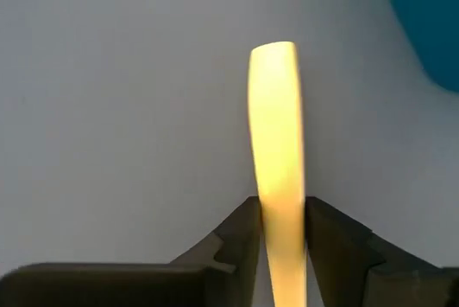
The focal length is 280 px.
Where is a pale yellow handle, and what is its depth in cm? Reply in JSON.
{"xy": [274, 83], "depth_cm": 9.8}
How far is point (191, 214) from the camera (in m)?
0.13
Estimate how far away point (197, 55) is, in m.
0.14
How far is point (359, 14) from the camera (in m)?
0.14
